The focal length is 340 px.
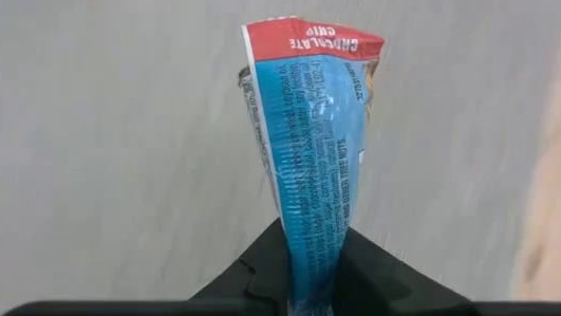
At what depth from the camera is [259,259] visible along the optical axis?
0.075m

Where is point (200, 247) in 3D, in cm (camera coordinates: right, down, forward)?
(-4.3, 4.8, 18.1)

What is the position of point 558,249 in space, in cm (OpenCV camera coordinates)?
(16.0, 5.3, 19.7)

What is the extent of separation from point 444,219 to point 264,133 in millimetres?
155

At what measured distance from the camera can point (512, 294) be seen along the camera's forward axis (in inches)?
7.48

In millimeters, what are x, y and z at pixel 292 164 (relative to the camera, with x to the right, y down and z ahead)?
(3, 2, 80)

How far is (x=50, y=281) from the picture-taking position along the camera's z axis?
172mm

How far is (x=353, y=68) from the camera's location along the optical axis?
0.287ft

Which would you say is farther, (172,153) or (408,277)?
(172,153)

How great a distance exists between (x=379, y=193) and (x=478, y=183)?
0.195 ft

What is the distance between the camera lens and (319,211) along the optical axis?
0.080 meters

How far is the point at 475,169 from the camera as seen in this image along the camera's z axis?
0.663 feet

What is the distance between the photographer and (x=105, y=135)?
18.9 centimetres

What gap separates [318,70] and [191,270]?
138 mm

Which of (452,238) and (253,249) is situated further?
(452,238)

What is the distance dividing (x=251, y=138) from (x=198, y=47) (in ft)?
0.210

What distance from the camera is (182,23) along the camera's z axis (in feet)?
0.674

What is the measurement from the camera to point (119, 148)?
18.8 centimetres

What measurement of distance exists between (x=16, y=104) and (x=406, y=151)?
223mm
